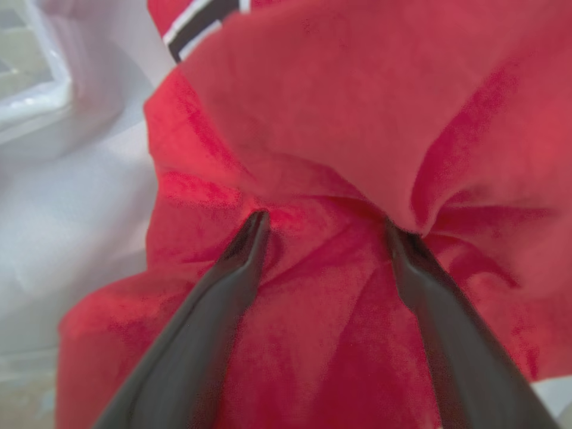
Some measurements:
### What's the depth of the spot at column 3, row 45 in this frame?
2.6 in.

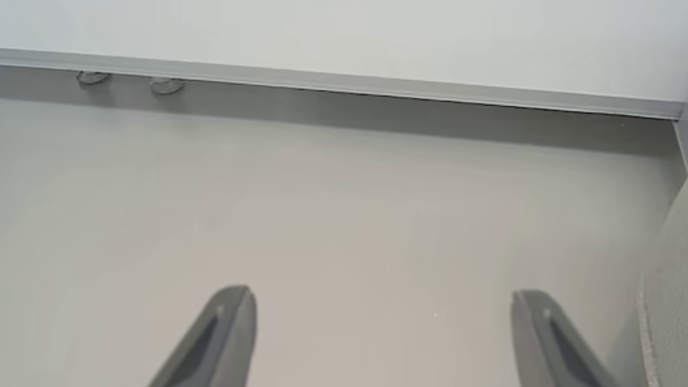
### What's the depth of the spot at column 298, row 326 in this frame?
20.6 in.

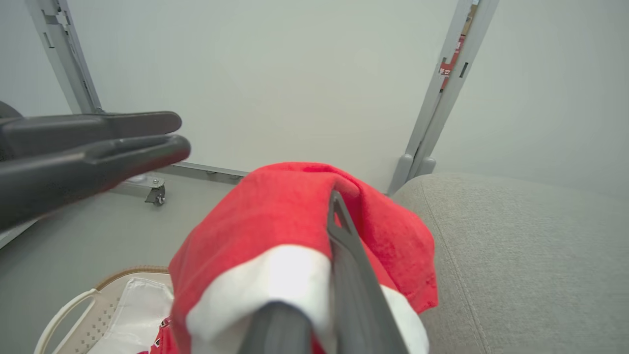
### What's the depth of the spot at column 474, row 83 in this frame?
23.1 in.

